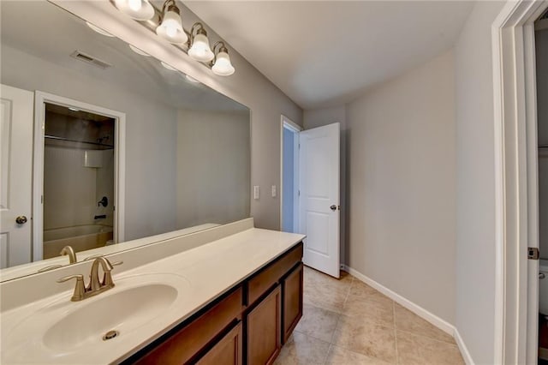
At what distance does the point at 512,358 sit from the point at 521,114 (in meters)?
1.17

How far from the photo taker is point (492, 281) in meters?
1.17

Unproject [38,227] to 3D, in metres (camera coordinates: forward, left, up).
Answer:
(0.85, 0.91, -0.17)

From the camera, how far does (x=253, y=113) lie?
6.93 ft

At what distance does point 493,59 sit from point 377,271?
7.22 ft

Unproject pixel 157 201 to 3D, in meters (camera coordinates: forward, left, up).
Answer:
(1.31, 0.69, -0.11)

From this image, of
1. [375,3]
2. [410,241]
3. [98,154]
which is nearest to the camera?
[98,154]

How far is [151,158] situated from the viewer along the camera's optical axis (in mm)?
1265

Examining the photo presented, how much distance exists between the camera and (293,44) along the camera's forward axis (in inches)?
71.7

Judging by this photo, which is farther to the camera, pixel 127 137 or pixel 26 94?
pixel 127 137

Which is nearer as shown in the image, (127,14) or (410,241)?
(127,14)

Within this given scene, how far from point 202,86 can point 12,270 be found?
52.5 inches

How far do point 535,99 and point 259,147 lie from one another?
1787 millimetres

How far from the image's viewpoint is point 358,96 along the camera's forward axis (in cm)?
283

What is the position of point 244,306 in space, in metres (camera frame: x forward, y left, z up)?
(1.08, 0.14, -0.60)

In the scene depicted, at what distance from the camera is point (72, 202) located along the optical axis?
0.94 metres

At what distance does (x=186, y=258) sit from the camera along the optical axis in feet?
4.13

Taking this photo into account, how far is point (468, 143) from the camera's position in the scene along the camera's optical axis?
150 cm

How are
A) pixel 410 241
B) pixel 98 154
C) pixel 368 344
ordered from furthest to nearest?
pixel 410 241
pixel 368 344
pixel 98 154

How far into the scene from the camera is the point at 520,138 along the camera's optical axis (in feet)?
3.49

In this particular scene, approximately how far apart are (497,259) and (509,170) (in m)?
0.45

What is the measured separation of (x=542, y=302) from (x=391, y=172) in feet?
4.55

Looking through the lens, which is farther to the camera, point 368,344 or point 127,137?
point 368,344
